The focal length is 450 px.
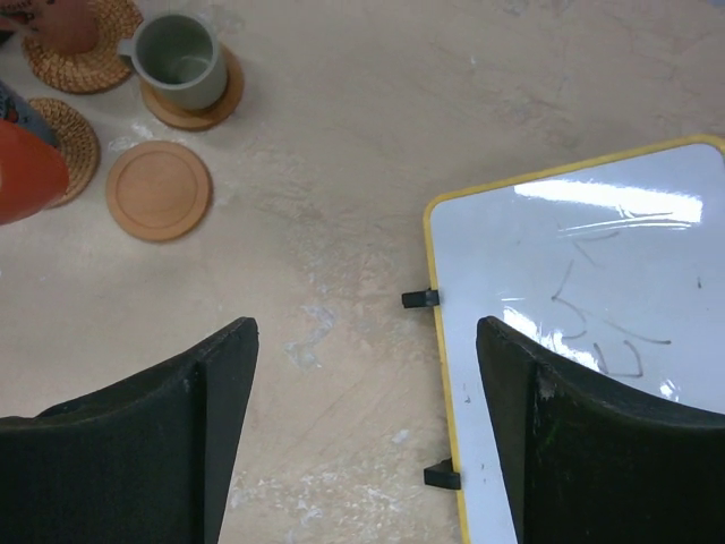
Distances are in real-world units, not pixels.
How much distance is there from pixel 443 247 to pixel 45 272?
0.343m

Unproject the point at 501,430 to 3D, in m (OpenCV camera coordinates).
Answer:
(0.036, 0.042, 0.122)

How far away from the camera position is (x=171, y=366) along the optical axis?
0.100 meters

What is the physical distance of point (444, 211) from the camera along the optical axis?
14.53 inches

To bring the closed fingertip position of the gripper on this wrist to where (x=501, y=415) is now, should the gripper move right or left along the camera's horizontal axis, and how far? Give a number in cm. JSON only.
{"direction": "right", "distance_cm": 3.7}

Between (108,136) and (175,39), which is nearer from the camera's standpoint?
(175,39)

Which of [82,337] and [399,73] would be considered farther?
[399,73]

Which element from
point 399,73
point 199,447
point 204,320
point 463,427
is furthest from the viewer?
point 399,73

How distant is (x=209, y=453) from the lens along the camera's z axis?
104mm

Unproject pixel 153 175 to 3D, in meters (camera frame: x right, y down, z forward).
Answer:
(-0.191, -0.090, 0.389)

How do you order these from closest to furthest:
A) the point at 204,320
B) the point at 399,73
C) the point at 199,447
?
the point at 199,447 < the point at 204,320 < the point at 399,73

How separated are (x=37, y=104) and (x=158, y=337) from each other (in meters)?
0.233

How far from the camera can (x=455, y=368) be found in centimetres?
36.2

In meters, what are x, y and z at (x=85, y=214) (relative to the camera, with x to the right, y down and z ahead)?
(-0.251, -0.056, 0.388)

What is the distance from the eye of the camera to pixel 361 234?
0.401 meters

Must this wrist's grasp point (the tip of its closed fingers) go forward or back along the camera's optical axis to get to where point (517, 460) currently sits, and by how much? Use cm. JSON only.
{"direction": "back", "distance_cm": 4.0}

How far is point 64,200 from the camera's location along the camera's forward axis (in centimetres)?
38.3

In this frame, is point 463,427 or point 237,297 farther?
point 237,297

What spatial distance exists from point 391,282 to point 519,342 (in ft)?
0.935

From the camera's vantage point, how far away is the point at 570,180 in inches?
12.63

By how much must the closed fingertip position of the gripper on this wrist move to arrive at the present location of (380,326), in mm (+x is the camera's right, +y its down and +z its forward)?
(10, 28, 245)

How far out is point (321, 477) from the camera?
380 millimetres

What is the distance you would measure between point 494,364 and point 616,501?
0.061 meters

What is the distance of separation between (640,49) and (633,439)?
19.91 inches

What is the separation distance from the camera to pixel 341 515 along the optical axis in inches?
14.88

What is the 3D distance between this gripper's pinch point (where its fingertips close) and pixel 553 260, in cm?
22.5

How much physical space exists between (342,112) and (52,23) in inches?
9.30
